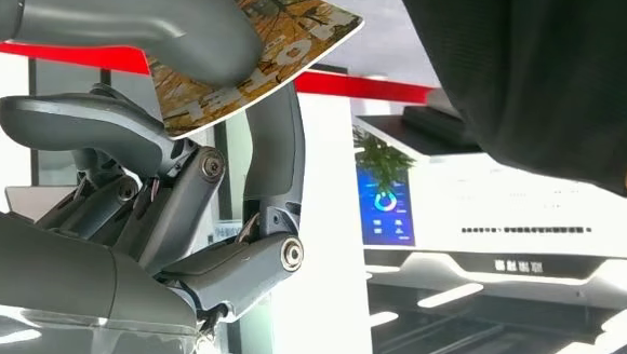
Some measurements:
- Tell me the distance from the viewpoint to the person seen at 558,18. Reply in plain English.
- Maybe 52 cm.
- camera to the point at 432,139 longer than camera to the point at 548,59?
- Yes
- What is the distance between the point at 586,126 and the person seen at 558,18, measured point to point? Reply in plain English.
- Just about 12 cm.
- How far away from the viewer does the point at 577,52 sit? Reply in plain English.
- 52 cm from the camera.
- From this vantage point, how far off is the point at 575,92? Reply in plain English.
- It's 53 cm away.
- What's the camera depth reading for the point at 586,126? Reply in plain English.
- Roughly 53 cm from the viewpoint.
